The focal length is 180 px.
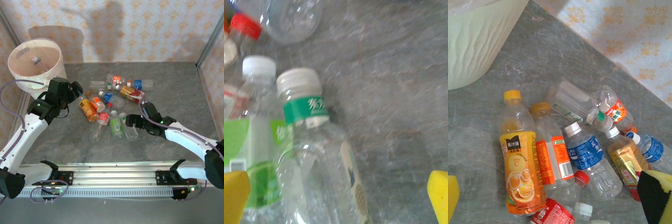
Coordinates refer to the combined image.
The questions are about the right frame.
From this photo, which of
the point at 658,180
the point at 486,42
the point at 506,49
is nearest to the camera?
the point at 658,180

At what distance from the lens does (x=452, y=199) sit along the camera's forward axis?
0.281 feet

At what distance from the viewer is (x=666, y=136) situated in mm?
616

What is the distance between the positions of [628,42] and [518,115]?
0.389 meters

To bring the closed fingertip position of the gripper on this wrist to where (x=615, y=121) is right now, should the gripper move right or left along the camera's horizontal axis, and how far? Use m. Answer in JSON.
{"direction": "right", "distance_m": 0.140}

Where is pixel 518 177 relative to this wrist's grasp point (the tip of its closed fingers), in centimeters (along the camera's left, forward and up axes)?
(5.7, 18.2, -6.5)

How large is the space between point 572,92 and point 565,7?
0.257 metres

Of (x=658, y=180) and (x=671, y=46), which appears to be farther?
(x=671, y=46)

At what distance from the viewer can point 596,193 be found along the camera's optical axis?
36.5cm

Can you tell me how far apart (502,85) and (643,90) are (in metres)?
0.469

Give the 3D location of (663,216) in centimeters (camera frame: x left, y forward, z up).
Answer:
(-4.2, 7.8, -4.3)

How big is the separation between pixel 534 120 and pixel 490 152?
0.099 meters

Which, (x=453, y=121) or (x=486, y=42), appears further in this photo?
(x=453, y=121)

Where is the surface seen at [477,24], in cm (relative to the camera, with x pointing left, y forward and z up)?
(8.3, 17.7, 8.9)

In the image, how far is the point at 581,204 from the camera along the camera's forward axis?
0.342m

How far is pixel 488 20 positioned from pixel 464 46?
49 millimetres

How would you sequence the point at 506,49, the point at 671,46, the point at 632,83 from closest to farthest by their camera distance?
the point at 506,49
the point at 671,46
the point at 632,83

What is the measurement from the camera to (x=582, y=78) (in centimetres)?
48.9

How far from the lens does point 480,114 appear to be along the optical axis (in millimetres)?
325

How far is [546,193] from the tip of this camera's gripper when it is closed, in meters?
0.251

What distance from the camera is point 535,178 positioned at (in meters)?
0.284

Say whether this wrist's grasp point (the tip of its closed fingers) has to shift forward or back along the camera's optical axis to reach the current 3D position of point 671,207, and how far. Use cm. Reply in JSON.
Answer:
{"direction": "back", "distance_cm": 2.1}

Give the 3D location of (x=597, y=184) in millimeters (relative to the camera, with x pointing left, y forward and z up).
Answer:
(-72, 359, -140)

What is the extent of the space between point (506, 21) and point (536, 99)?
0.199 metres

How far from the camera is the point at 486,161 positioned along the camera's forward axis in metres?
0.308

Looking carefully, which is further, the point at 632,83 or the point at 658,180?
the point at 632,83

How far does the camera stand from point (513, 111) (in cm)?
30.8
